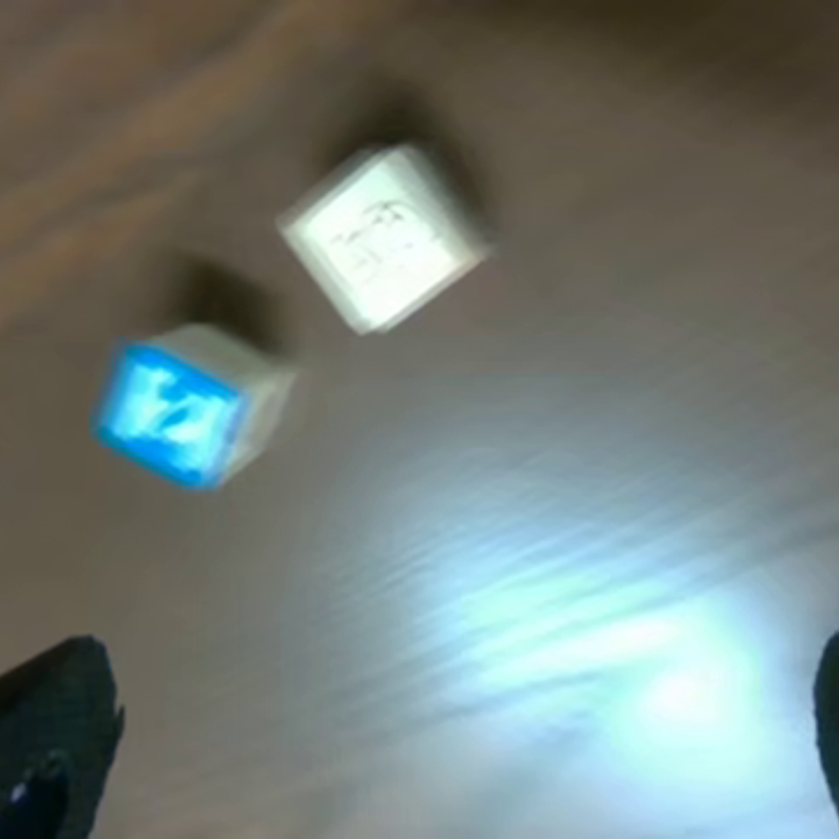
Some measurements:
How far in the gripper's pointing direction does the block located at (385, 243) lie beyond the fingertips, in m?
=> ~0.096 metres
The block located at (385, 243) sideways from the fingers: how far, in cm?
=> left 1.6 centimetres
